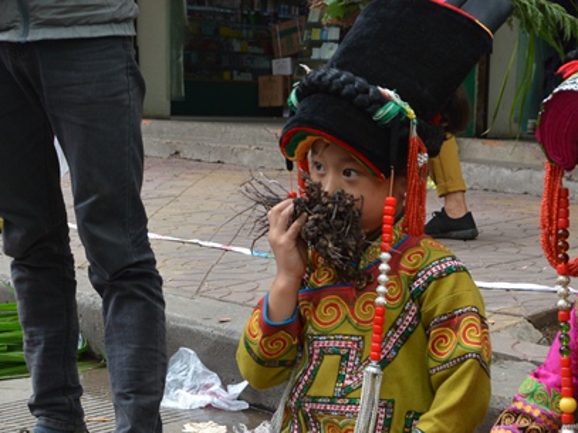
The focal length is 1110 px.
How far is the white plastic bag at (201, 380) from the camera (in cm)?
409.8
